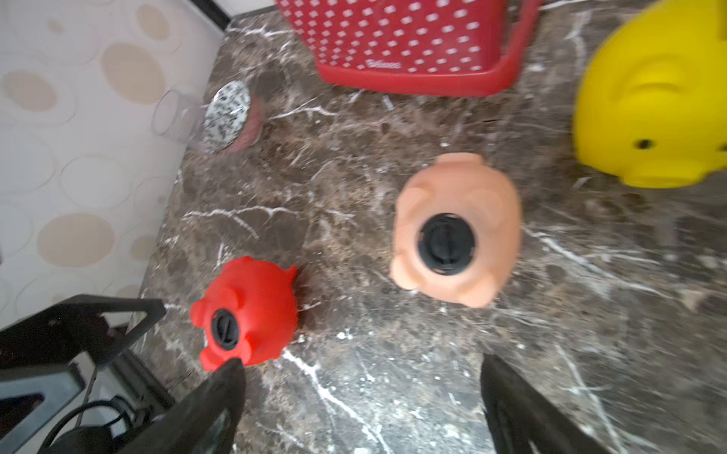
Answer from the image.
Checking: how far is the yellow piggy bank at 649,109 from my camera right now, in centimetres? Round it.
Roughly 16 centimetres.
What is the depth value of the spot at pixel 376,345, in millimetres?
Roughly 297 millimetres.
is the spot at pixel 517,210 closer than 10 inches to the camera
Yes.
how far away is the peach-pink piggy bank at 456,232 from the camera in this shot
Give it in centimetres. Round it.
Roughly 19 centimetres.
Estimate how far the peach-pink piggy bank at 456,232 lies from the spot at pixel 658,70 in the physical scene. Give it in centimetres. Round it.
Roughly 14 centimetres.
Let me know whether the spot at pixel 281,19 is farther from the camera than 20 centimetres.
Yes.
